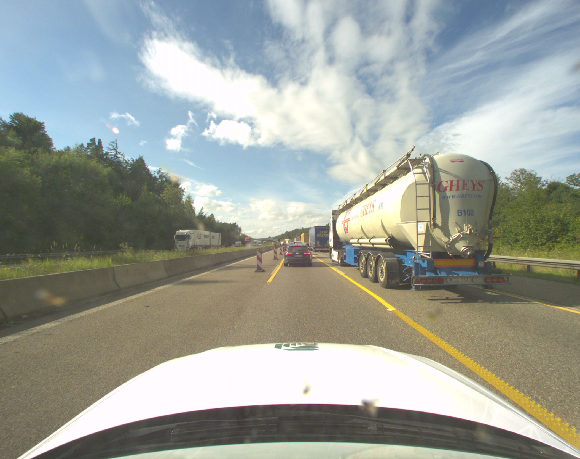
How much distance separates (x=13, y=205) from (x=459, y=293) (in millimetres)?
36658

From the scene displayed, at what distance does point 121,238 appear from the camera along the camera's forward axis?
145 feet

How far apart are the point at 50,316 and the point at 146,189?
53.8 metres

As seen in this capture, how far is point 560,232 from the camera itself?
60.3 ft

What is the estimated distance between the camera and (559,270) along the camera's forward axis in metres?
11.7

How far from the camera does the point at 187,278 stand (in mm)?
11847

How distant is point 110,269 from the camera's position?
8981 millimetres

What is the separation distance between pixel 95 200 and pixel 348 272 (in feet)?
118

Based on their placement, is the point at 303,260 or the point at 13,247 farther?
the point at 13,247

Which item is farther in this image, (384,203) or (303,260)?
(303,260)

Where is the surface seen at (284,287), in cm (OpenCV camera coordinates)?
(-15, 197, 913)

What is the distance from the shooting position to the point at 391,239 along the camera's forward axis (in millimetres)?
8036

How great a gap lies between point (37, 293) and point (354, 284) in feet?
29.0

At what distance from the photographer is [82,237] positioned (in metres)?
36.2

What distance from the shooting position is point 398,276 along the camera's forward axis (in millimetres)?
8017

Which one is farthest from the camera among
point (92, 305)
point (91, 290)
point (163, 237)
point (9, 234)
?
point (163, 237)

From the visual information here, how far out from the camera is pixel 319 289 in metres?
8.72

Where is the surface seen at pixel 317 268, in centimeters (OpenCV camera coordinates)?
(172, 228, 1584)

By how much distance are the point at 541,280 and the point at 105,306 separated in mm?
13949

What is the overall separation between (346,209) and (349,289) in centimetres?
788

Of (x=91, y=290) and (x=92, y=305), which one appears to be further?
(x=91, y=290)

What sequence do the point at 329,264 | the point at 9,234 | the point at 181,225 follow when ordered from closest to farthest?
the point at 329,264 < the point at 9,234 < the point at 181,225

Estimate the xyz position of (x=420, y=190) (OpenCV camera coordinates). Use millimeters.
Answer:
(3230, -944, 6583)
